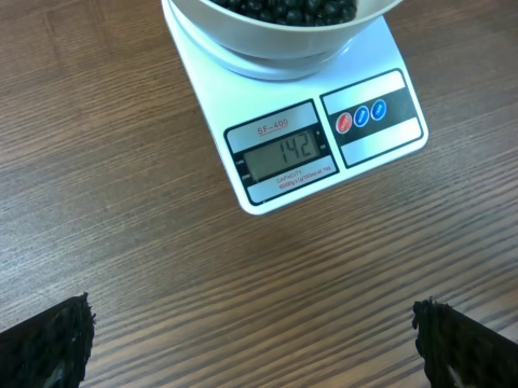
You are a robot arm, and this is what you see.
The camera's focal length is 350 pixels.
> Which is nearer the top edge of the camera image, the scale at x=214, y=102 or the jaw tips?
The scale at x=214, y=102.
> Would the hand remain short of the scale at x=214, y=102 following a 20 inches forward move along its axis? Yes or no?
No.
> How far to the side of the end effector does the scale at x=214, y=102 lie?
1.3 inches left.
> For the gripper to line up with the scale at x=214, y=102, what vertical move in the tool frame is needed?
1.0 inches up.
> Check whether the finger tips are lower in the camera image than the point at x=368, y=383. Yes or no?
No.
